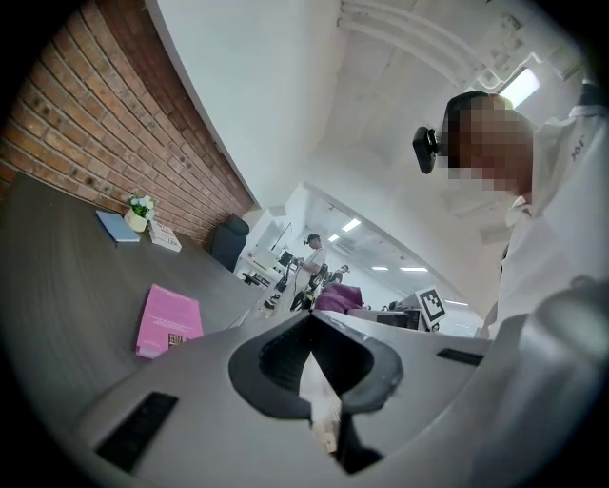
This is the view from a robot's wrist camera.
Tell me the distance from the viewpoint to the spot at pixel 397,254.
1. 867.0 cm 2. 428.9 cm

2

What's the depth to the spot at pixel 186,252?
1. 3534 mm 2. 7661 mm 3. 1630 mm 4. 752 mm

4

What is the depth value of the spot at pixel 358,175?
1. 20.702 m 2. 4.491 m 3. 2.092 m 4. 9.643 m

3

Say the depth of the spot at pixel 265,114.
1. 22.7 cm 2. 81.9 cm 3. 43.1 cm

2

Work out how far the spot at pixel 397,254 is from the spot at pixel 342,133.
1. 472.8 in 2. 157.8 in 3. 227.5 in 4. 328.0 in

2

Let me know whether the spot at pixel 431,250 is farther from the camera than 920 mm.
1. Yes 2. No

1

